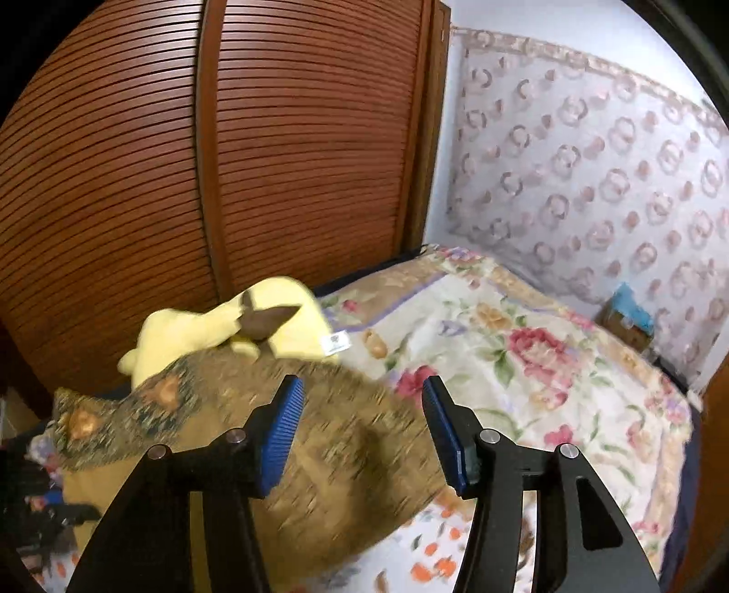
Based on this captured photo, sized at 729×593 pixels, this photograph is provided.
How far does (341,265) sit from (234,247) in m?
0.406

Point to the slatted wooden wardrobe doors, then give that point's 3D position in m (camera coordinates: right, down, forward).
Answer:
(227, 160), at (-0.297, -0.324, 0.498)

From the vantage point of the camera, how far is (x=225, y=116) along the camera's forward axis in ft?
1.429

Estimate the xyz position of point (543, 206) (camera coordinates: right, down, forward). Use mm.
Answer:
(807, -471, 1039)

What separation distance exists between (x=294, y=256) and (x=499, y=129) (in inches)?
42.63

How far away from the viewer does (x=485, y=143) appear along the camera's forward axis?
1085 mm

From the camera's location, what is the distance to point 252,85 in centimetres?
43.0

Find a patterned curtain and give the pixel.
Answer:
[592,160]

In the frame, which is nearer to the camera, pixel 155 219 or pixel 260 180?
pixel 155 219

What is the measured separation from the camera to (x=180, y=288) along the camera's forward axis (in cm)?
55.5

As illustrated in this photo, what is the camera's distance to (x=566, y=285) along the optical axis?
1.103 metres

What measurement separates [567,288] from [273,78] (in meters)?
1.404

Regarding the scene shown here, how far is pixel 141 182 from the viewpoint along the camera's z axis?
0.374 m

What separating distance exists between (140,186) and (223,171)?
18.9 cm

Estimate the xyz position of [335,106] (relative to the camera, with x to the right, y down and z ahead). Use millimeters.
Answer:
(-78, -530, 595)

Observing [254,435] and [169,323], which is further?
[169,323]

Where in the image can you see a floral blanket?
(523, 356)

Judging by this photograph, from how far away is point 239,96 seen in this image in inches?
16.84

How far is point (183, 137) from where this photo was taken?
394 millimetres

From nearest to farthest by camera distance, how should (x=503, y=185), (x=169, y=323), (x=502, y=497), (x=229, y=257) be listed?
(x=502, y=497), (x=169, y=323), (x=229, y=257), (x=503, y=185)
